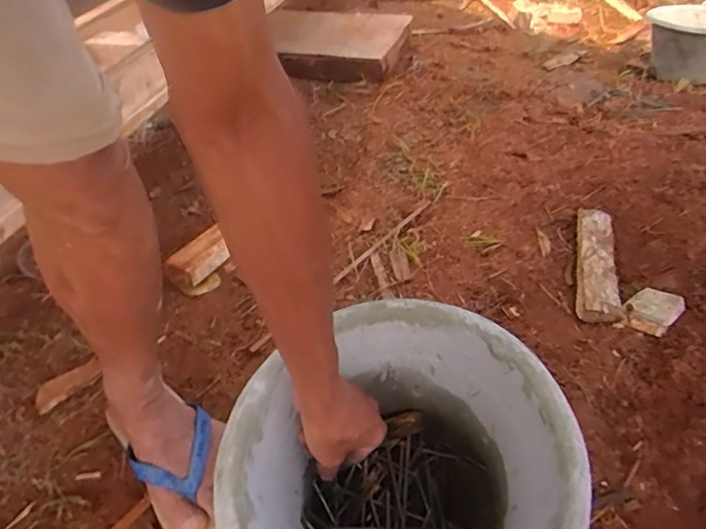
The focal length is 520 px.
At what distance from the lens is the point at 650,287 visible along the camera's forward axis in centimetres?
71.8

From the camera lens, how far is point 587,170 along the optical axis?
98.2 centimetres

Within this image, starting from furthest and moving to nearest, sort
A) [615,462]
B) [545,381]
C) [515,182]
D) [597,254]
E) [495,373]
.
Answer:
[515,182]
[597,254]
[615,462]
[495,373]
[545,381]

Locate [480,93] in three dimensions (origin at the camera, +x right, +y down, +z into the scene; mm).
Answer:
(311, -415, 1234)

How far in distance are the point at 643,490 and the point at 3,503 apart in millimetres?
718

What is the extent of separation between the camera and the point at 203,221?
1056mm

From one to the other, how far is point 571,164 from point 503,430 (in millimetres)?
687

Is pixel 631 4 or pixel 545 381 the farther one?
pixel 631 4

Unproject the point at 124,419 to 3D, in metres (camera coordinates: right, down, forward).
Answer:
(-0.253, 0.172, 0.589)

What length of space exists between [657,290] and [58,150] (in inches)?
28.76

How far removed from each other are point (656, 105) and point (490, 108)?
1.192 ft

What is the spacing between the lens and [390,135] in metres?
1.146

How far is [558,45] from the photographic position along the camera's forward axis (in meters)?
1.518

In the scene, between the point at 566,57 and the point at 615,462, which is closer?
the point at 615,462

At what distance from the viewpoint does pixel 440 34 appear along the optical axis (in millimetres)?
1586

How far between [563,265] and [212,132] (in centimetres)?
67.4

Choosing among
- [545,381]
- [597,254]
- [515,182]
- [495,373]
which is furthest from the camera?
[515,182]

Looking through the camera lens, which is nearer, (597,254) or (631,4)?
(597,254)

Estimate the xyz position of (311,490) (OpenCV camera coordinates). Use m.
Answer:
(-0.042, 0.231, 0.529)

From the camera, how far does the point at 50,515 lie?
60.9 centimetres

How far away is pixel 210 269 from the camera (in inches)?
35.43

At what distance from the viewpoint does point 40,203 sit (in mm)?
365

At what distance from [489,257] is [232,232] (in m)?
0.611
